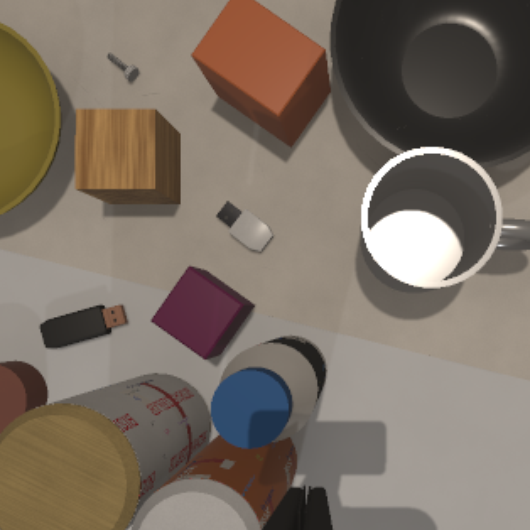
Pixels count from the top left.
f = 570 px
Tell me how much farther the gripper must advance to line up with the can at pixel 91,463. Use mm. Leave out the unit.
86
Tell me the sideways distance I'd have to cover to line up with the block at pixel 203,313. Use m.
left 0.070
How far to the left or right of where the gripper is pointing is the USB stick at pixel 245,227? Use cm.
left 5.2
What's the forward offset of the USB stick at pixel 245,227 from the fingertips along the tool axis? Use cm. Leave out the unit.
20.6
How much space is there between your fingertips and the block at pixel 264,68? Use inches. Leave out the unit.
9.3
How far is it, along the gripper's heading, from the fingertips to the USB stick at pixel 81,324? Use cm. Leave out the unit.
20.3
